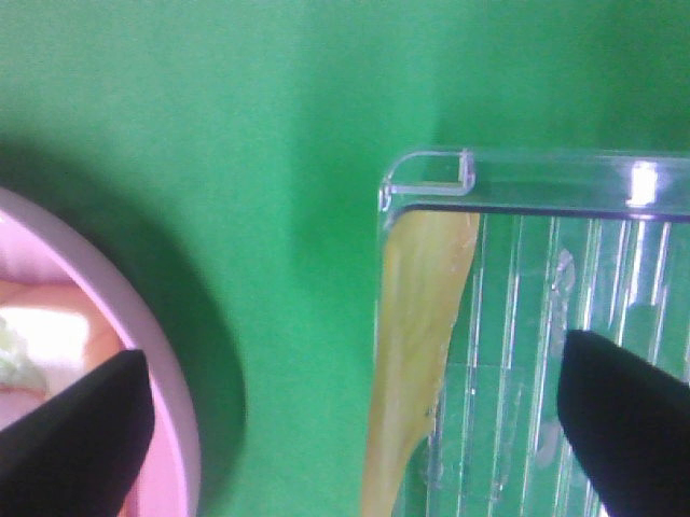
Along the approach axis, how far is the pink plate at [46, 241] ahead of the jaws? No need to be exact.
about 0.06 meters

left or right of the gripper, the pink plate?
left

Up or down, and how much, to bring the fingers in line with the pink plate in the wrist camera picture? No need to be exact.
0.01 meters up

